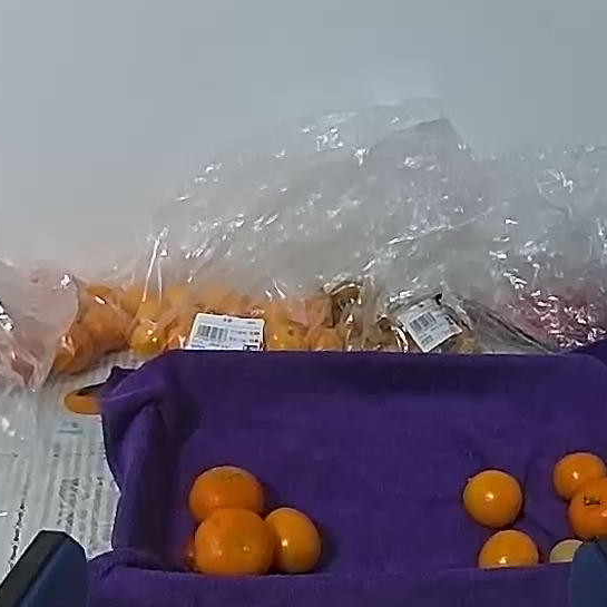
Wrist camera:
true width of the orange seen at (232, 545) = 3.9 cm
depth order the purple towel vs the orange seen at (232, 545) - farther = The purple towel
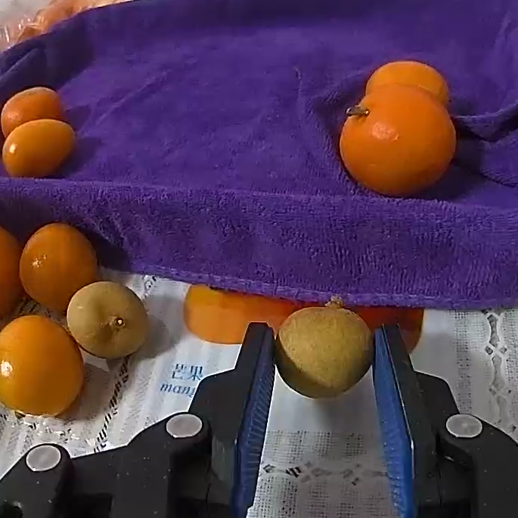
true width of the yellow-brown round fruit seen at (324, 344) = 2.3 cm
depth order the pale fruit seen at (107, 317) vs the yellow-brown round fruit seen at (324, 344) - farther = The pale fruit
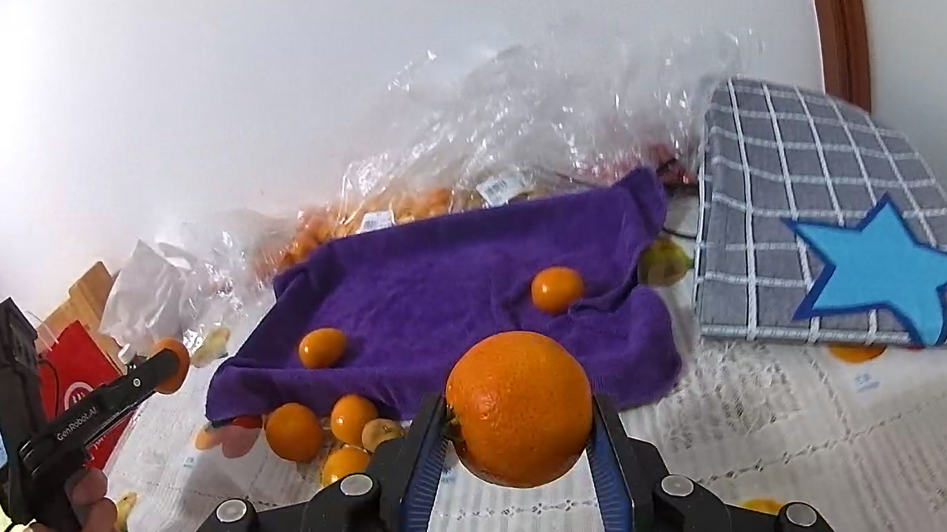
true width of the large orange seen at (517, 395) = 3.6 cm
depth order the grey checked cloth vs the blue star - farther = The grey checked cloth
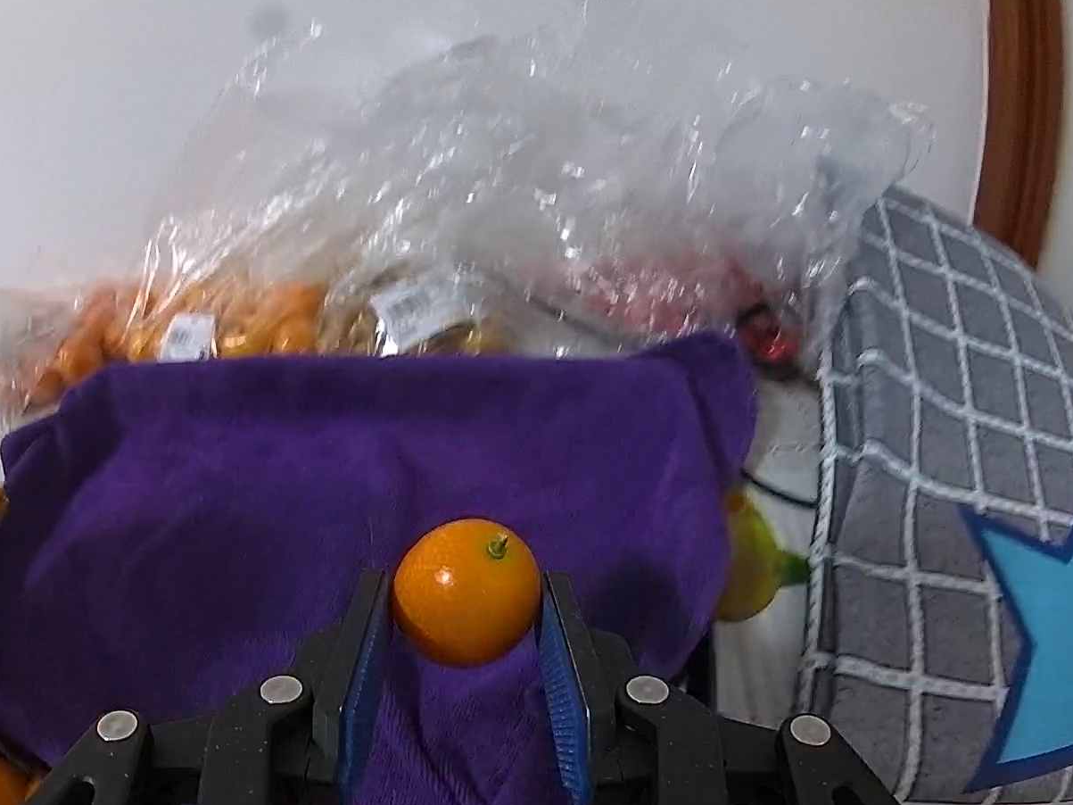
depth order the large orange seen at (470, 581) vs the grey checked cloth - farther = The grey checked cloth
